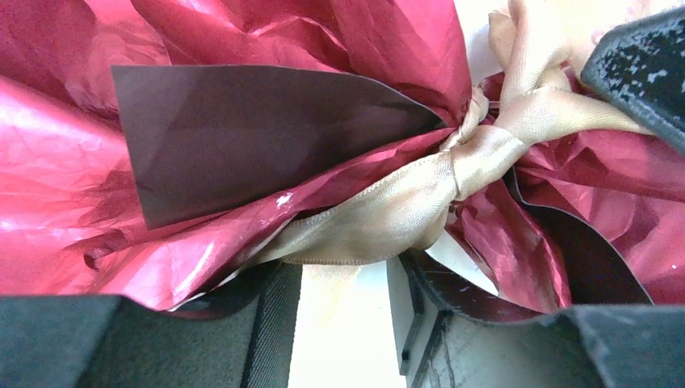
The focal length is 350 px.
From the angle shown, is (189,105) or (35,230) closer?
(189,105)

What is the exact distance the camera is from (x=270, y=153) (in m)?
0.08

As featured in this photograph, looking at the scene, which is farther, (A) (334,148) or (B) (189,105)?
(A) (334,148)

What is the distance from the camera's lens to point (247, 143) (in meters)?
0.07

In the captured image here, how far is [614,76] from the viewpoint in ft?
0.26

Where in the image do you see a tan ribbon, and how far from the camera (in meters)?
[388, 219], 0.090 meters

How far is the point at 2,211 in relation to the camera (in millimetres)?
85

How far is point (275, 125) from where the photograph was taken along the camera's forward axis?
0.08 metres

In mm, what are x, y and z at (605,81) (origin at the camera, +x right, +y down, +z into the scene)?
(60, -26, 81)

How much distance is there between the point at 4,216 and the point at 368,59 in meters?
0.10

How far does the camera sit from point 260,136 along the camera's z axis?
2.98 inches

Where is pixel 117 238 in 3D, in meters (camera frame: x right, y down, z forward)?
(-0.063, 0.012, 0.094)

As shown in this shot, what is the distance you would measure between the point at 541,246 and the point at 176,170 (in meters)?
0.09

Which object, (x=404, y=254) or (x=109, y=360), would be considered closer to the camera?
(x=109, y=360)

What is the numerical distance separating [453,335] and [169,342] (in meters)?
0.04

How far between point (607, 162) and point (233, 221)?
0.09m

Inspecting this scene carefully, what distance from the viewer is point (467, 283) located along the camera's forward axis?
0.09 metres

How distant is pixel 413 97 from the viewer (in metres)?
0.09
